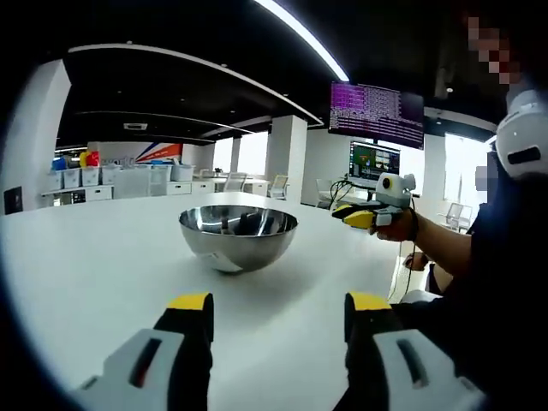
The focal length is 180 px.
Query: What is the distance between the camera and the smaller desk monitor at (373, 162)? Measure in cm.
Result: 95.3
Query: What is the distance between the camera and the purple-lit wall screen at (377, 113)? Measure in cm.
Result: 84.2
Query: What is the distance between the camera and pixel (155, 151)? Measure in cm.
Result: 543.1
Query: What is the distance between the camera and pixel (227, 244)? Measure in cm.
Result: 20.6
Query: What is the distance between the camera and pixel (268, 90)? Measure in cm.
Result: 309.1
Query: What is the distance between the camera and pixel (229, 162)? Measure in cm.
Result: 571.1
